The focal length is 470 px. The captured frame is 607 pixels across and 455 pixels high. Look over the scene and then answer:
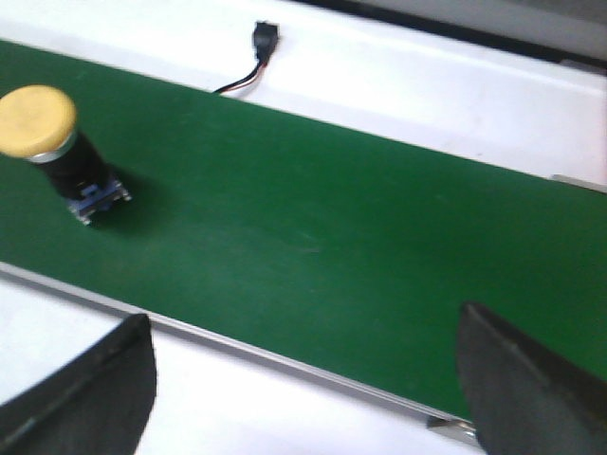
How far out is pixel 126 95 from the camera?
0.304 m

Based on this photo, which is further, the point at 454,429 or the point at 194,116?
the point at 194,116

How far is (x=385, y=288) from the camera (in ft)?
0.829

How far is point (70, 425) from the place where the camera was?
0.077 m

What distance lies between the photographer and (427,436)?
0.284 meters

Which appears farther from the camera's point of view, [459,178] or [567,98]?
[567,98]

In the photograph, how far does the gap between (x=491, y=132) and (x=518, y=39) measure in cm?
10.5

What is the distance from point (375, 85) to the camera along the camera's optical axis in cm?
40.1

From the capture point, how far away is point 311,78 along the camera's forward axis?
40.3 cm

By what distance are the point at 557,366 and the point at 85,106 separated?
0.981ft

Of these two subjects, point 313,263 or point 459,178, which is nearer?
point 313,263

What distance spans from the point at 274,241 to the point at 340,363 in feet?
0.245

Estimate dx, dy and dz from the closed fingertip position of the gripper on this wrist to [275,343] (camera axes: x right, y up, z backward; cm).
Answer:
(-1.6, -3.3, -12.3)

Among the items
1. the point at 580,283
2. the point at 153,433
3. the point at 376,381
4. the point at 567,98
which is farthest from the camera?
the point at 567,98

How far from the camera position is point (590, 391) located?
0.245 feet

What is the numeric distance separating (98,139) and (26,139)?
95 millimetres

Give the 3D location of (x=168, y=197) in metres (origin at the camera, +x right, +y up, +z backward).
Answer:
(-0.077, 0.011, -0.274)

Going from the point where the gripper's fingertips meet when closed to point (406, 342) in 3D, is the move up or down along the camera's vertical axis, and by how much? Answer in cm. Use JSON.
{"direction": "down", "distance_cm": 3.3}

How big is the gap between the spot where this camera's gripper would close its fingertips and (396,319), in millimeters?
139

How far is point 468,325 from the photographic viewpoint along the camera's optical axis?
10.8 centimetres

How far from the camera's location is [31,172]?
0.917 feet

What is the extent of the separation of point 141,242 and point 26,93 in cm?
9.4

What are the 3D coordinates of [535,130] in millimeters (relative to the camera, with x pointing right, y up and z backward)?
(190, 70, -382)

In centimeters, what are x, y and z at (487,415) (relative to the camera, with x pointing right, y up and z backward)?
(4.0, -4.3, -10.1)

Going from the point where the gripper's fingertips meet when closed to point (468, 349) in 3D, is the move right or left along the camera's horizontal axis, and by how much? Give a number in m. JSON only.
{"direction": "right", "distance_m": 0.036}

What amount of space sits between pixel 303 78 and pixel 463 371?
1.091ft

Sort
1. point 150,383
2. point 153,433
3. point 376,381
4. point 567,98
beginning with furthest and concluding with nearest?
point 567,98 → point 153,433 → point 376,381 → point 150,383
